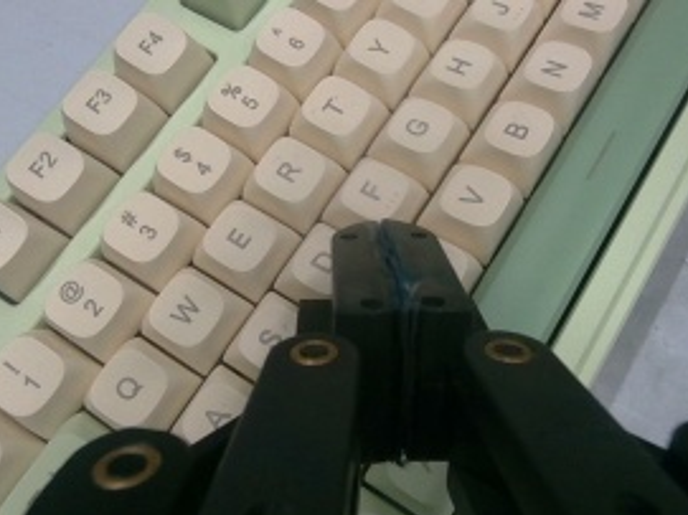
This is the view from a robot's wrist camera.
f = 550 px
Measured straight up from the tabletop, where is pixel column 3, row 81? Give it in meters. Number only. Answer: 0.000
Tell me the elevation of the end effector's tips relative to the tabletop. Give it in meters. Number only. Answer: 0.034
